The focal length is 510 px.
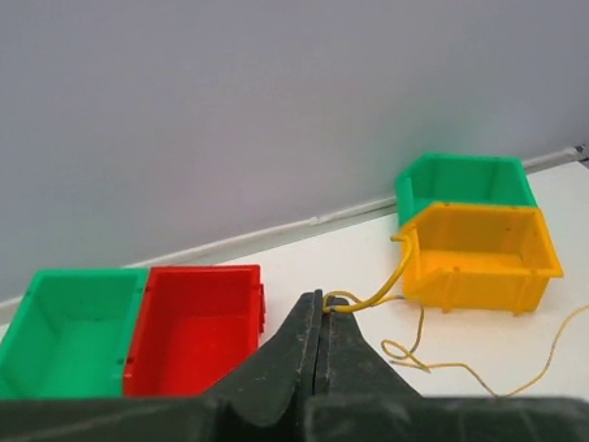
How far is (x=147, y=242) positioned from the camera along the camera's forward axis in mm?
682

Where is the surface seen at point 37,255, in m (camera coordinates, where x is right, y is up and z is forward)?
(-0.305, -0.042, 0.634)

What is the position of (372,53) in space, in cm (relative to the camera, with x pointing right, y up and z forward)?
(9.7, 20.7, 63.5)

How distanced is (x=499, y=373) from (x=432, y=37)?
1.396 ft

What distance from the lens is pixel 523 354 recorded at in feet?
1.821

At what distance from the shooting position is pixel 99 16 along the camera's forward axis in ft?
1.654

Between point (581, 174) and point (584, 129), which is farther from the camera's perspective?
point (584, 129)

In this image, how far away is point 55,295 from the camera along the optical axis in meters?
0.571

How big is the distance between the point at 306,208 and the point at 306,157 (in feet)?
0.288

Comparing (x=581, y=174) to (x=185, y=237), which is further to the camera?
(x=581, y=174)

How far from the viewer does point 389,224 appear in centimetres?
74.2

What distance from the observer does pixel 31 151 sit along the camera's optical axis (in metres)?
0.557

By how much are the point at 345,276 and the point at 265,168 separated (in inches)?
6.92

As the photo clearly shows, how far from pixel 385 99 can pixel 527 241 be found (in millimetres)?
265

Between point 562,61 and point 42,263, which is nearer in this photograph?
point 42,263

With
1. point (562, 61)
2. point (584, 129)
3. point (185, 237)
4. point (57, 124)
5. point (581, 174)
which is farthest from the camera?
point (584, 129)

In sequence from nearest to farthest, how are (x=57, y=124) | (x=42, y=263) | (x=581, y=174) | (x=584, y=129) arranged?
1. (x=57, y=124)
2. (x=42, y=263)
3. (x=581, y=174)
4. (x=584, y=129)

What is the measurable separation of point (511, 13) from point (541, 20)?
0.061m

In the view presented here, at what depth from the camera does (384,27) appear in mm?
620

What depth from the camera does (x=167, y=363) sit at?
0.557m

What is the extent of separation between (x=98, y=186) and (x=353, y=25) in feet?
1.145

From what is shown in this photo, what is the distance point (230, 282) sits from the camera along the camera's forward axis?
573 mm

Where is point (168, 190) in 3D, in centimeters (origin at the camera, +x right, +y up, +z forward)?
(-15.4, 3.7, 64.8)
